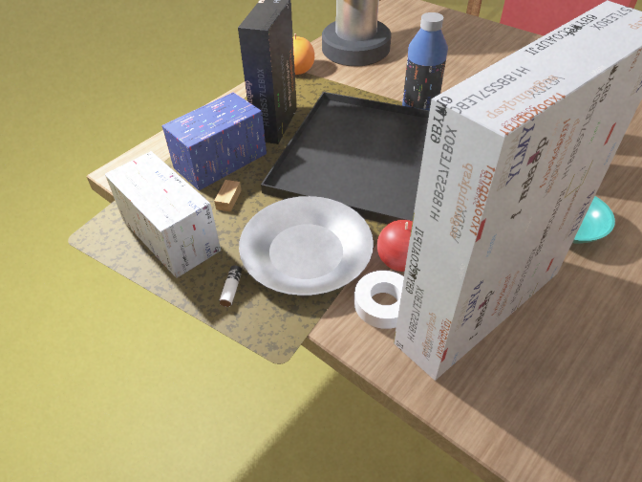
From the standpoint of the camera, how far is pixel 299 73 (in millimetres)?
917

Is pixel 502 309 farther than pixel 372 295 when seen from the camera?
No

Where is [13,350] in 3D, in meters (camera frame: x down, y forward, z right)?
(0.275, 1.321, -0.773)

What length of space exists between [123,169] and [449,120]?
0.433 m

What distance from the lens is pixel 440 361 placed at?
0.508 m

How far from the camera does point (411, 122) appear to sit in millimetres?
824

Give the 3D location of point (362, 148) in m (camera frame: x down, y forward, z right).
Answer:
(-0.134, 0.784, 0.060)

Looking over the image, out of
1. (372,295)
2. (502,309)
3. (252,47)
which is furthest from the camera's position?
(252,47)

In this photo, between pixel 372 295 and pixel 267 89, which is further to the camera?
pixel 267 89

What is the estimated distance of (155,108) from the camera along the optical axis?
2049mm

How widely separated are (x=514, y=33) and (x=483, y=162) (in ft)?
2.602

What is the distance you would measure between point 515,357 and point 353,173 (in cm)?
32.4

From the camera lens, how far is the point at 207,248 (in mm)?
636

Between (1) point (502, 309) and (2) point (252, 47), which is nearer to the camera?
(1) point (502, 309)

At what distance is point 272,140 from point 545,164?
473mm

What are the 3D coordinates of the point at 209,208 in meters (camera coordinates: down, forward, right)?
(-0.037, 0.600, -0.125)

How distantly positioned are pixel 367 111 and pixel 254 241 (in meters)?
0.324

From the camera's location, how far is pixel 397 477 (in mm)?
1110

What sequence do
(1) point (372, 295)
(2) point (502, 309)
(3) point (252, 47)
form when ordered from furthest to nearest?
(3) point (252, 47)
(1) point (372, 295)
(2) point (502, 309)

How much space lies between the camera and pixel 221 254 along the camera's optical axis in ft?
2.137

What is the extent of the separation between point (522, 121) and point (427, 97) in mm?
506

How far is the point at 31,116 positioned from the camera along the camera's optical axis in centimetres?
203.2

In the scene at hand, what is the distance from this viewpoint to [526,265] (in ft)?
1.696
